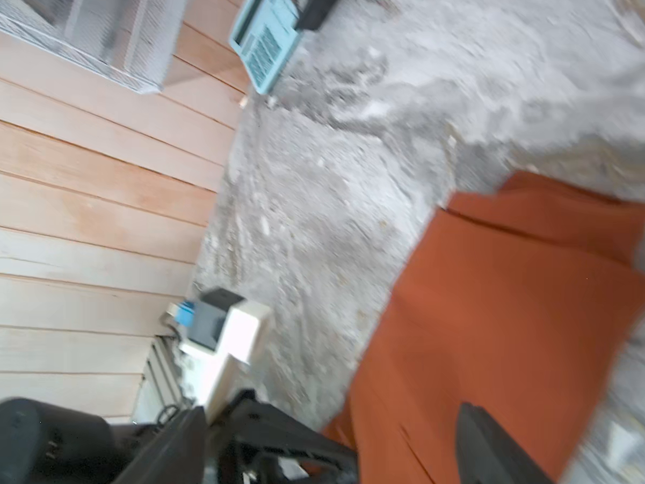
Q: Is the spot at [326, 253] nearer to the camera than the spot at [537, 154], or the other way round?
A: spot at [537, 154]
Q: Given the spot at [67, 255] and the spot at [345, 9], return the one closer to the camera.
A: spot at [345, 9]
Q: distance camera the spot at [242, 0]
[centimetres] Digits only.
A: 60.9
Q: Tell me how far it is between the spot at [641, 204] and the spot at [345, 9]. [centimetres] Digits only.
A: 35.2
